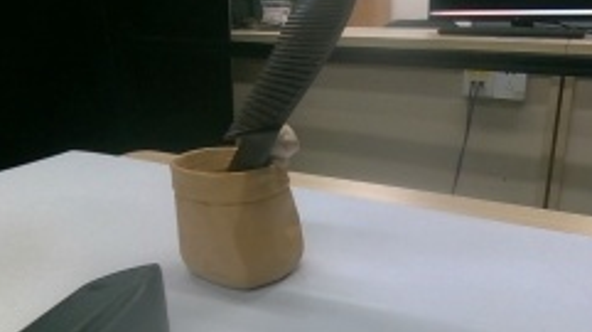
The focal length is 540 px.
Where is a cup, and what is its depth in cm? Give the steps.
Location: (239, 225)
Opposite edges: (177, 224), (296, 210)
Span in pixels = sqrt((296 - 177)^2 + (224 - 210)^2) = 120 px
Physical span ≈ 7.7 cm
Distance from the camera = focal length * physical span / span in pixels = 540 * 7.7 / 120 = 34.6 cm
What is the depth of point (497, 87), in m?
1.446
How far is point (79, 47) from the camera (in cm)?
148.3
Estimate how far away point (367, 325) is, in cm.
30.8
